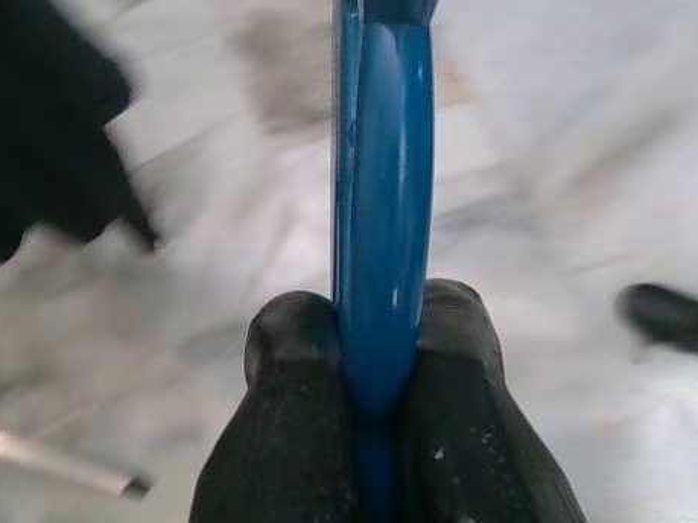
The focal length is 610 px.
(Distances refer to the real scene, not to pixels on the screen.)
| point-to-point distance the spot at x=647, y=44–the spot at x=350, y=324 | 99.0 cm |
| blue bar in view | yes |
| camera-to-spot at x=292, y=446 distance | 5.9 cm |
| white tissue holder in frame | no |
